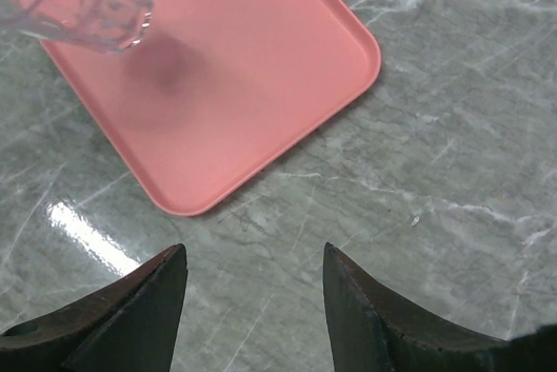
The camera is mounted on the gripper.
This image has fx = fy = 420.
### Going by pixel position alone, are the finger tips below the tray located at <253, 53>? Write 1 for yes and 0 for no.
1

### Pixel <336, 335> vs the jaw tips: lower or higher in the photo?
lower

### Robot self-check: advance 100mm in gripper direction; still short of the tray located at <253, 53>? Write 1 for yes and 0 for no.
1

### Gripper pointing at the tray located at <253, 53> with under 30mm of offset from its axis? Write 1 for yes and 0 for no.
0

